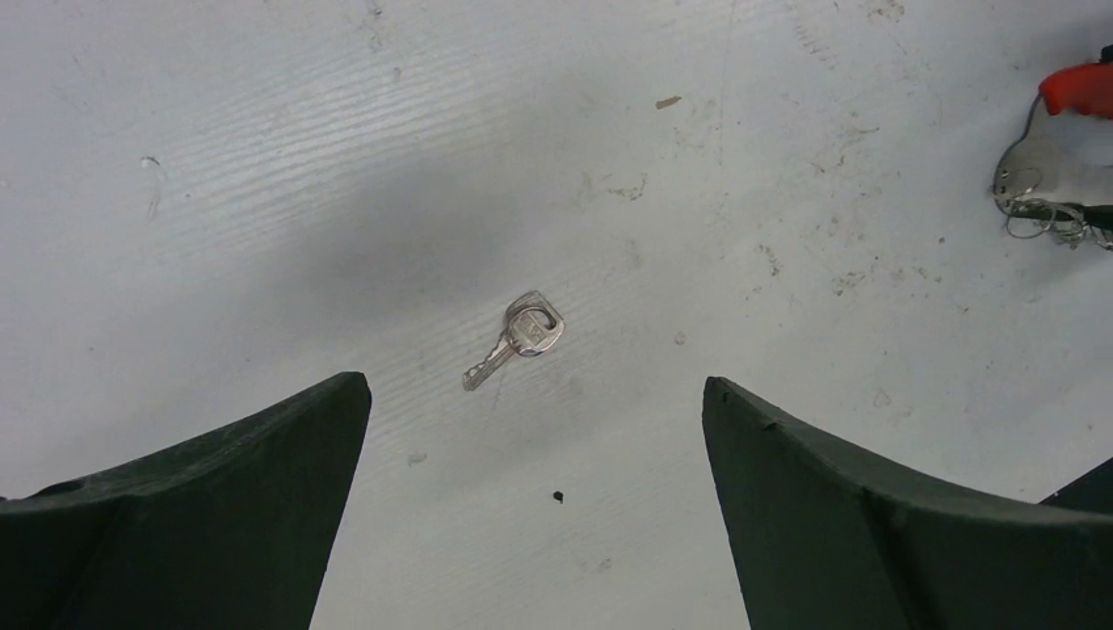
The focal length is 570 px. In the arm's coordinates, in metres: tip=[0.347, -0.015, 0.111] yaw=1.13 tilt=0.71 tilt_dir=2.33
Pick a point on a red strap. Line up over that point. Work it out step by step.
Red strap: at (1076, 88)
Where the gripper would land: (473, 307)
Gap right in the image ~ 0.325 m
Gap up in the image ~ 0.103 m
Image right, in the arm's axes = (cos(yaw), sin(yaw)) = (cos(1.13), sin(1.13)) = (0.427, 0.904)
Image up, in the arm's axes = (-sin(yaw), cos(yaw)) = (-0.904, 0.427)
Move = gap right * image right + gap up * image up = 0.325 * (0.427, 0.904) + 0.103 * (-0.904, 0.427) = (0.046, 0.338) m
Goal = tip + move = (0.347, -0.015) + (0.046, 0.338) = (0.393, 0.323) m
Length of the move = sqrt(0.046**2 + 0.338**2) = 0.341 m
Lined up to begin with (within 0.02 m)? 0.341 >= 0.02, so no
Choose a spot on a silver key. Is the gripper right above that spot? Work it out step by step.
Silver key: at (534, 324)
Where the gripper would land: (473, 307)
Gap right in the image ~ 0.027 m
Gap up in the image ~ -0.010 m
Image right, in the arm's axes = (cos(yaw), sin(yaw)) = (cos(1.13), sin(1.13)) = (0.427, 0.904)
Image up, in the arm's axes = (-sin(yaw), cos(yaw)) = (-0.904, 0.427)
Move = gap right * image right + gap up * image up = 0.027 * (0.427, 0.904) + (-0.010) * (-0.904, 0.427) = (0.021, 0.020) m
Goal = tip + move = (0.347, -0.015) + (0.021, 0.020) = (0.368, 0.005) m
Length of the move = sqrt(0.021**2 + 0.020**2) = 0.029 m
Lined up (within 0.02 m)? 0.029 >= 0.02, so no
